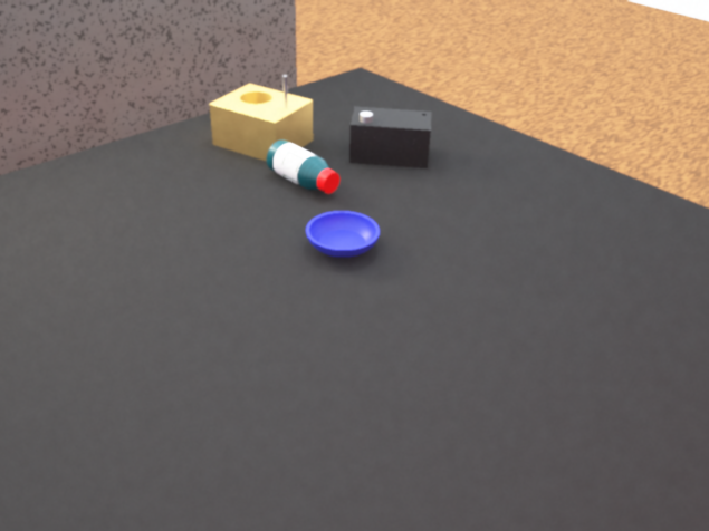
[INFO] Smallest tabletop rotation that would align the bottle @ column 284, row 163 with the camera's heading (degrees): 46 deg
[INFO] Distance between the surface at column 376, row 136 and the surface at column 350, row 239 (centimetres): 21.9 cm
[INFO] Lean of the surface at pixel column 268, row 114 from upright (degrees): 88 deg
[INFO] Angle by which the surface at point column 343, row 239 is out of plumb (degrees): 90 deg
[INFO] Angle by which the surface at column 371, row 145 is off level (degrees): 90 deg
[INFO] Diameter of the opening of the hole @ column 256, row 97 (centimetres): 4.8 cm
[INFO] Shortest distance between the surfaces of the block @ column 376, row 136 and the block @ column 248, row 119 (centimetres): 6.4 cm
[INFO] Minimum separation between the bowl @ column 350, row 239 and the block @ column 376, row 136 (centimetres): 17.9 cm
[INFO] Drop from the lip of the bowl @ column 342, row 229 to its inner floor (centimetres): 1.8 cm
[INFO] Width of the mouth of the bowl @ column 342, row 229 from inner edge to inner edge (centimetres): 8.0 cm
